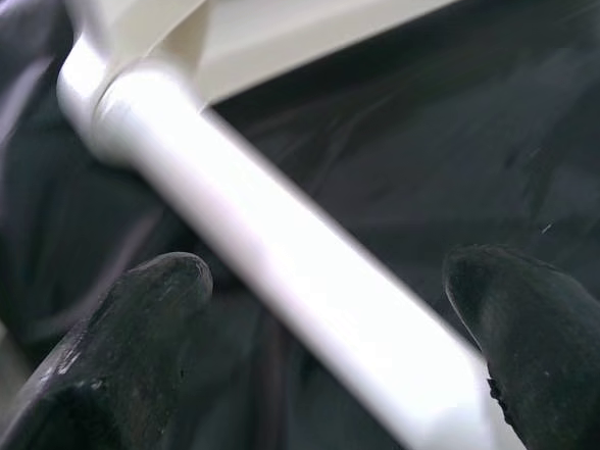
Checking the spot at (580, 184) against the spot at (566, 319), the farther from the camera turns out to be the spot at (580, 184).
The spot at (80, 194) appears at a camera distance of 19.1 cm.
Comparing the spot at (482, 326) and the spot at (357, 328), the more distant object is the spot at (357, 328).
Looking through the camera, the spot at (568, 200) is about 20.1 cm away.
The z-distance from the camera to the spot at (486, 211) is 19.3 cm.
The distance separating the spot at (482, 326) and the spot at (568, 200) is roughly 15.1 cm.
